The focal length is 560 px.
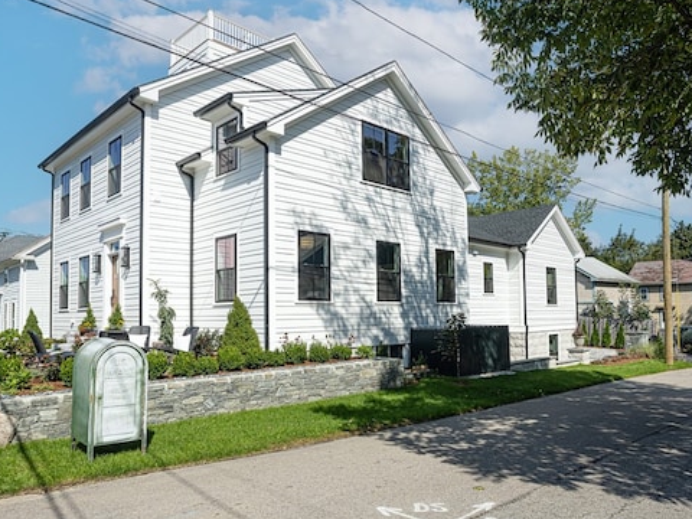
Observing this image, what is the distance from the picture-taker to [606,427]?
9.39 meters

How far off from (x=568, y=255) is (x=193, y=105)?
17.1 metres

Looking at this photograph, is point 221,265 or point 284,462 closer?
point 284,462

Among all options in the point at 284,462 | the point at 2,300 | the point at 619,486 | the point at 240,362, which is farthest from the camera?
the point at 2,300

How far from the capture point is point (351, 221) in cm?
1528

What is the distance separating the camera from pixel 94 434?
23.1 feet

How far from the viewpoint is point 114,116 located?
654 inches

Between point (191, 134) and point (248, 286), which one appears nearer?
point (248, 286)

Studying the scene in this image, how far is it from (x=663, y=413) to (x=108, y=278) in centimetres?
1521

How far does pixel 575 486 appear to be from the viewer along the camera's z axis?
6.05 m

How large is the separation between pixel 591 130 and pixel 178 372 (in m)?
7.76

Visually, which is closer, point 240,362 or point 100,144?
point 240,362

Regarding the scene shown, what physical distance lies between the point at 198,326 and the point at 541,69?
36.6 ft

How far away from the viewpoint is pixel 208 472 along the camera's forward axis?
268 inches

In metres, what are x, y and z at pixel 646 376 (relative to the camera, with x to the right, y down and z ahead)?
(9.33, 3.65, 17.44)

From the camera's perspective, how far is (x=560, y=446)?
26.3ft

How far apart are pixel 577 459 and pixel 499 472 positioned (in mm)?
1314

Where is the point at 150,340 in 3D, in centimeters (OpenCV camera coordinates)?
(-521, 218, 1506)

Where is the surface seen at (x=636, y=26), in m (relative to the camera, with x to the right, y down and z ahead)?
(3.38, -2.71, 6.58)

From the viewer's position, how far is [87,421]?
7027mm

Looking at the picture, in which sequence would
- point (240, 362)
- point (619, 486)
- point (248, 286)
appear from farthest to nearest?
point (248, 286), point (240, 362), point (619, 486)

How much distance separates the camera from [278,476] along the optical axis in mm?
6601

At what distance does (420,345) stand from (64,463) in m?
11.1
